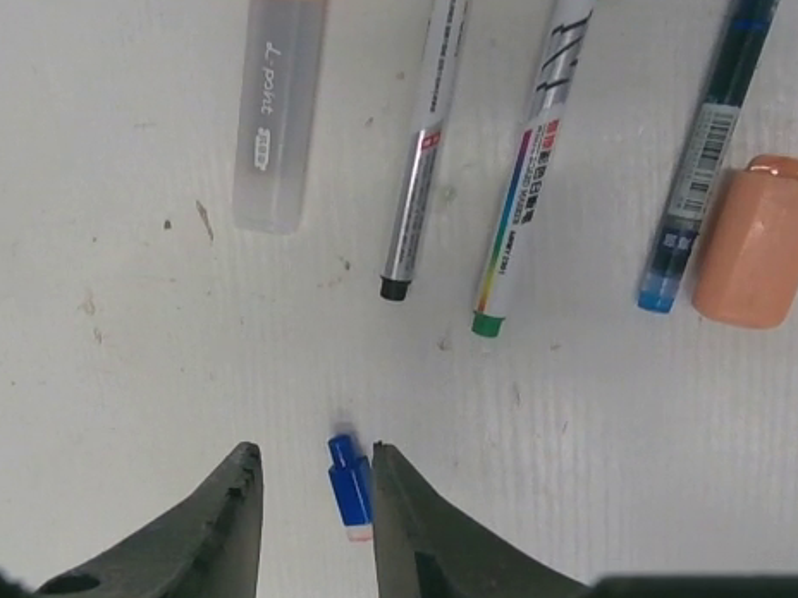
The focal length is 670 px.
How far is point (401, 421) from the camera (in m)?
0.24
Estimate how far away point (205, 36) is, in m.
0.23
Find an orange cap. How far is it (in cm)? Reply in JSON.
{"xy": [764, 239], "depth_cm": 17.3}
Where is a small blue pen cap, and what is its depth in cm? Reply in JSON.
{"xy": [349, 483], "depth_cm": 24.6}
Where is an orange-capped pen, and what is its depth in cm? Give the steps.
Position in the image: (279, 107)
Endpoints: (240, 92), (316, 99)
Apparent span = √((316 - 240)² + (99 - 92)²) = 76 px
Real span ≈ 2.5 cm
Distance from the camera = focal length · real span / apparent span = 670 · 2.5 / 76 = 22.0 cm
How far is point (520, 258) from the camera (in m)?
0.20
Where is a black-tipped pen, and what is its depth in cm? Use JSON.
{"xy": [429, 124], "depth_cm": 20.1}
